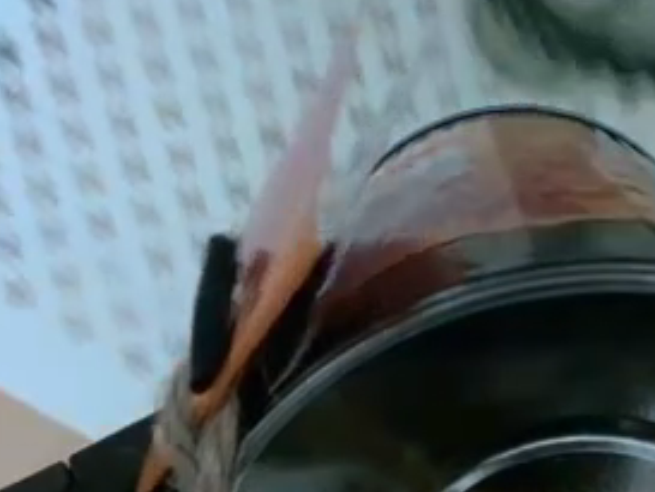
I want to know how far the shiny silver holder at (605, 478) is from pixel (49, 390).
Somewhere around 0.159 m.
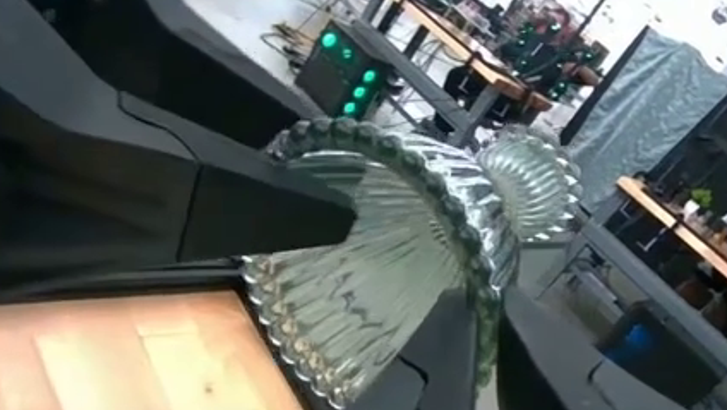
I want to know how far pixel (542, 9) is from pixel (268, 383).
Somewhere around 3.638 m.
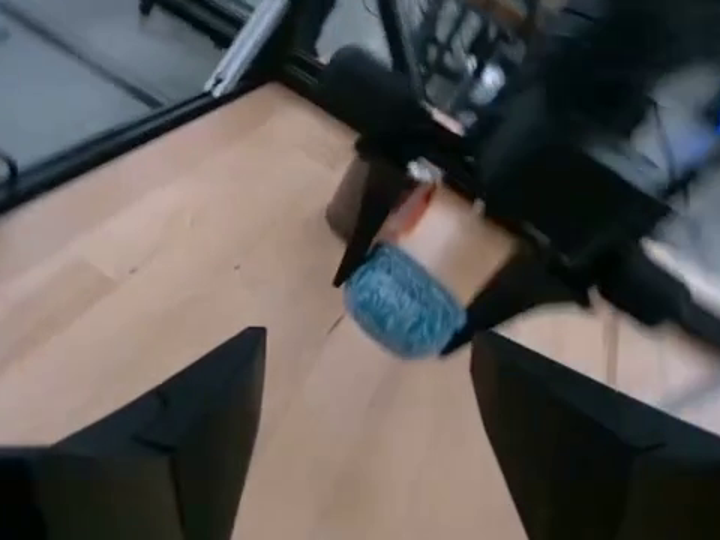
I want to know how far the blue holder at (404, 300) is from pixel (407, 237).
Somewhere around 0.258 m.
